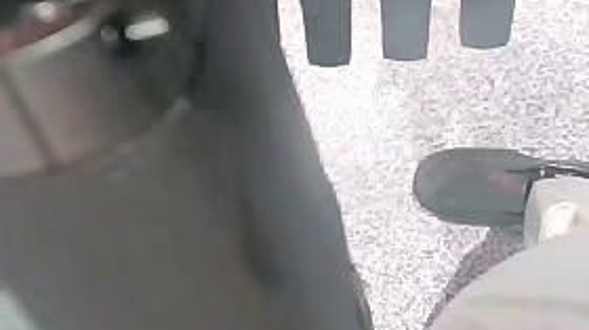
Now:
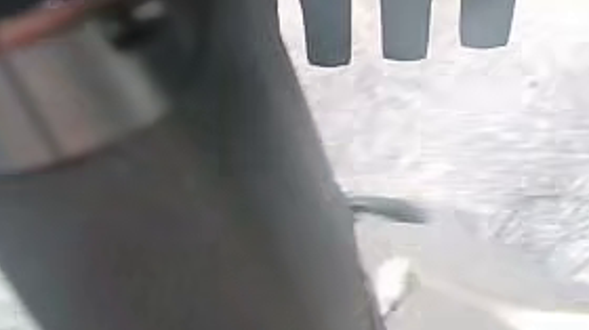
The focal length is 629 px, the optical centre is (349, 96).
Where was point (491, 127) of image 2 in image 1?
out of view
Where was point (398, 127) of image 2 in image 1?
out of view
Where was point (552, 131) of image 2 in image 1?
out of view
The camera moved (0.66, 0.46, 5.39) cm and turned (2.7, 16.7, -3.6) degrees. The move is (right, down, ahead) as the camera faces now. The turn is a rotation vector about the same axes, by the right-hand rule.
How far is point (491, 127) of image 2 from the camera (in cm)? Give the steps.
Match in image 1: out of view, so can't triangulate
Depth by eye ≈ 52.5 cm
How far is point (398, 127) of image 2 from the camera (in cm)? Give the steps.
Match in image 1: out of view, so can't triangulate
Depth by eye ≈ 52.0 cm
